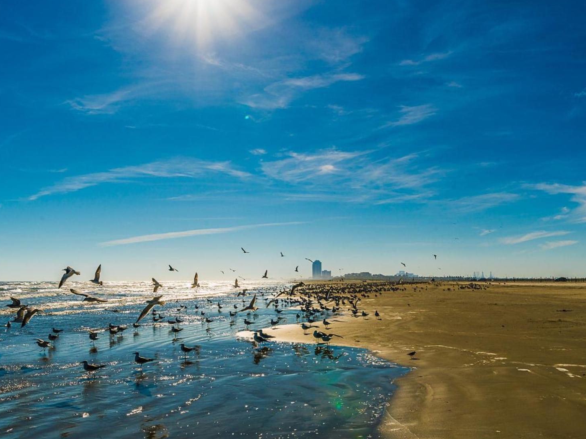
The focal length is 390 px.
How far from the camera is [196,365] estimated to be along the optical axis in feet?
49.6

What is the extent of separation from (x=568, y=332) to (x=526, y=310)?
12008mm

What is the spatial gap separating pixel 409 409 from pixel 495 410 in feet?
5.99

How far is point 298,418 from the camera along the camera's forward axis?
8.97 meters

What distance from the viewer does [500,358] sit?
13.6 m

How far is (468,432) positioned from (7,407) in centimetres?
1145

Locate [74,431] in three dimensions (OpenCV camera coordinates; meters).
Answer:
(-4.84, 4.69, 8.55)

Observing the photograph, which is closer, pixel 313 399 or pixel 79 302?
pixel 313 399

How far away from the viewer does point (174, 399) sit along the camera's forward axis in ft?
35.3

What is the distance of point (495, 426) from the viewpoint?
8.07m

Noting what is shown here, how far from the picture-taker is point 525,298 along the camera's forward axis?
139 ft

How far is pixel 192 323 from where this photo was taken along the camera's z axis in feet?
101

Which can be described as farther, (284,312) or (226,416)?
(284,312)

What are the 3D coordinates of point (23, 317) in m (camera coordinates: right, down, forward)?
(-15.47, 5.64, 21.81)

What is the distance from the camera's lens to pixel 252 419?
9010mm

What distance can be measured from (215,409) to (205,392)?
168 cm

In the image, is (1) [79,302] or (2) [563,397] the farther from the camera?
(1) [79,302]

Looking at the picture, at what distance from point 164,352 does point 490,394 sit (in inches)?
542

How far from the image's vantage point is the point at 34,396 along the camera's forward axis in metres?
11.3

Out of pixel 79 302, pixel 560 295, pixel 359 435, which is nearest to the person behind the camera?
pixel 359 435

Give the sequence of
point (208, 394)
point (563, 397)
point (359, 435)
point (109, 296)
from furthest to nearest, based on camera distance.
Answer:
point (109, 296) → point (208, 394) → point (563, 397) → point (359, 435)

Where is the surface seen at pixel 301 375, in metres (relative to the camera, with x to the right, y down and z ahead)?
(0.25, 5.18, 13.01)

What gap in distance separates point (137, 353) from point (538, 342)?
15.9m
